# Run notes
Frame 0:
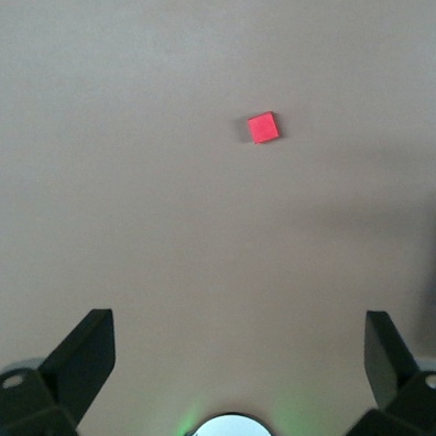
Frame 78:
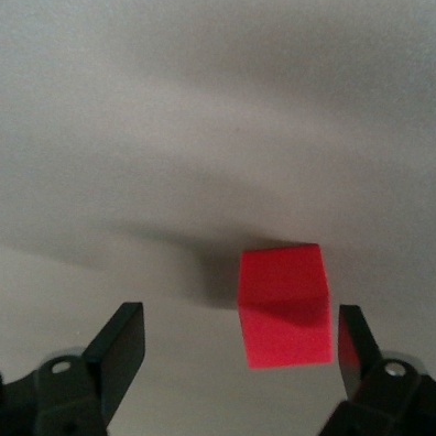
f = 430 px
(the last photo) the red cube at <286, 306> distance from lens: 5.9 in.
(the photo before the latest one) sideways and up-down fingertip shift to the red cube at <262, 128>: Right 0.1 in, then up 3.6 in.
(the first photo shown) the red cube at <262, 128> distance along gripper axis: 17.0 in.
